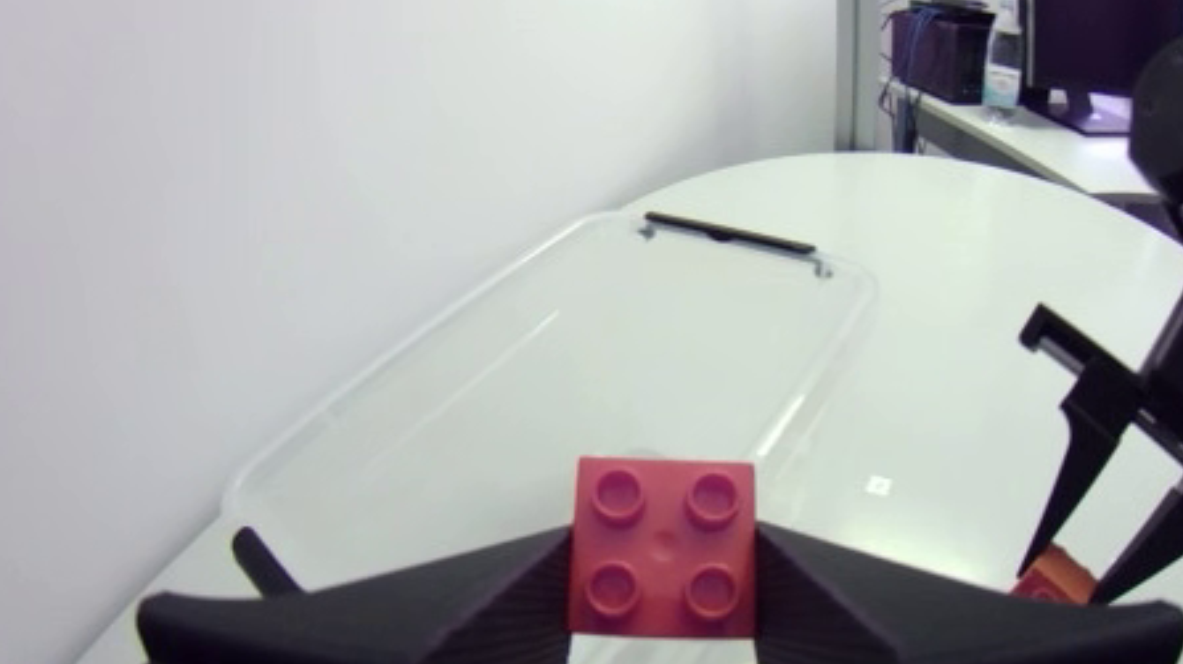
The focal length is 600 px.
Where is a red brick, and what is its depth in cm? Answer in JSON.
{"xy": [665, 543], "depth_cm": 9.0}
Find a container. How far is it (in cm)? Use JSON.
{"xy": [533, 369], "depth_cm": 34.7}
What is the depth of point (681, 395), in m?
0.407
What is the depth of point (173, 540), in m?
0.397
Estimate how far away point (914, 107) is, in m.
1.236
